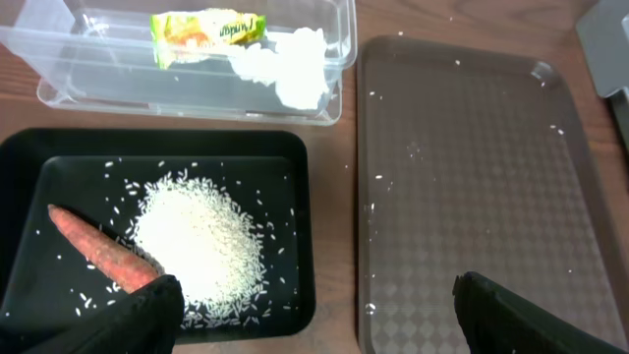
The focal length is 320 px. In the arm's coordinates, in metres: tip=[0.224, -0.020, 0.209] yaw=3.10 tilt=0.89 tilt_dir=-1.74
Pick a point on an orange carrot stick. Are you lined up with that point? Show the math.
Orange carrot stick: at (125, 268)
Going straight down, the gripper lands at: (278, 309)
Offset right in the picture ~ -0.129 m
Offset up in the picture ~ 0.030 m
Picture right, in the arm's axes = (cos(yaw), sin(yaw)) = (cos(3.10), sin(3.10)) = (-0.999, 0.042)
Picture up, in the arm's axes = (-sin(yaw), cos(yaw)) = (-0.042, -0.999)
Move = offset right * picture right + offset up * picture up = -0.129 * (-0.999, 0.042) + 0.030 * (-0.042, -0.999) = (0.128, -0.035) m
Goal = tip + move = (0.224, -0.020) + (0.128, -0.035) = (0.352, -0.055) m
Distance to move = sqrt(0.128**2 + (-0.035)**2) = 0.133 m
Lined up (within 0.02 m)? 0.133 >= 0.02, so no
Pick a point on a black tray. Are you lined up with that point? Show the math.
Black tray: at (53, 158)
Going straight down, the gripper lands at: (278, 309)
Offset right in the picture ~ -0.233 m
Offset up in the picture ~ 0.137 m
Picture right, in the arm's axes = (cos(yaw), sin(yaw)) = (cos(3.10), sin(3.10)) = (-0.999, 0.042)
Picture up, in the arm's axes = (-sin(yaw), cos(yaw)) = (-0.042, -0.999)
Move = offset right * picture right + offset up * picture up = -0.233 * (-0.999, 0.042) + 0.137 * (-0.042, -0.999) = (0.227, -0.147) m
Goal = tip + move = (0.224, -0.020) + (0.227, -0.147) = (0.451, -0.167) m
Distance to move = sqrt(0.227**2 + (-0.147)**2) = 0.270 m
Lined up (within 0.02 m)? 0.270 >= 0.02, so no
